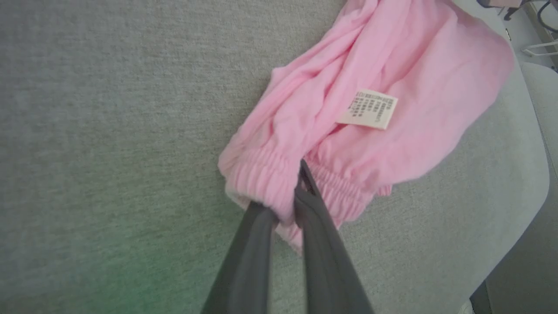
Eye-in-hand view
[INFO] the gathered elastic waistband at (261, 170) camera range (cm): 7.8
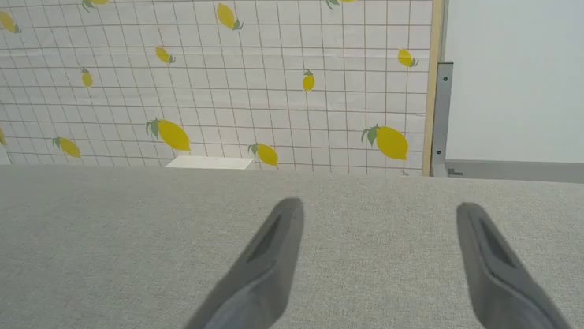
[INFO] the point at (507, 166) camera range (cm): 106.3
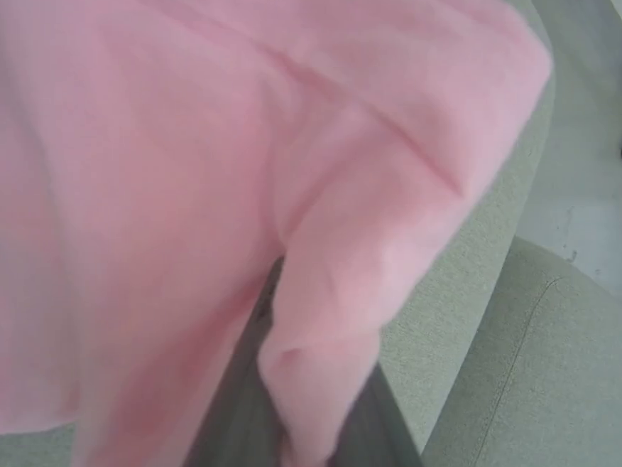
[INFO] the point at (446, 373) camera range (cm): 25.4
